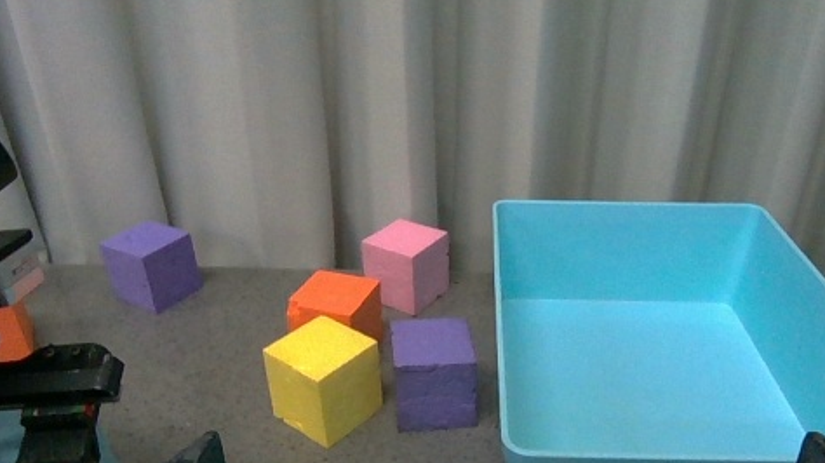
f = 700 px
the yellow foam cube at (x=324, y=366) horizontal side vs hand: left
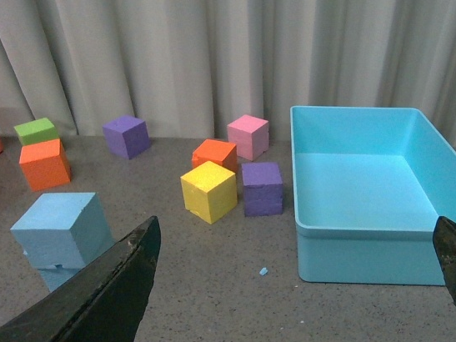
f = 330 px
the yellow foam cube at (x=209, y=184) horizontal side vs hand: left
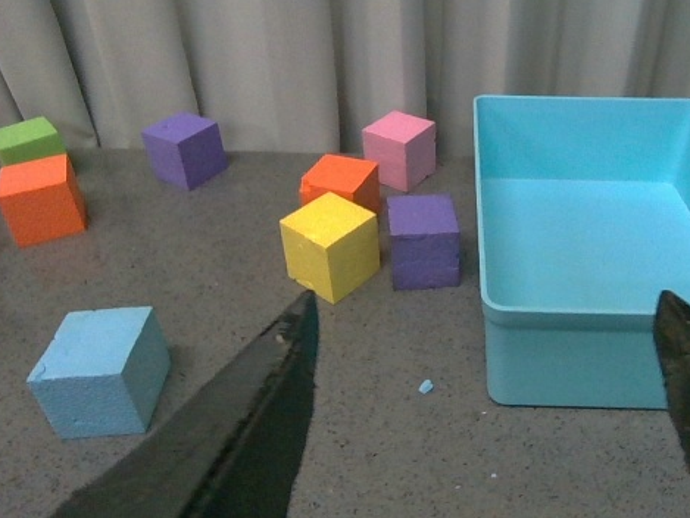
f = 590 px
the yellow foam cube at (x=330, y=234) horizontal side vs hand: left
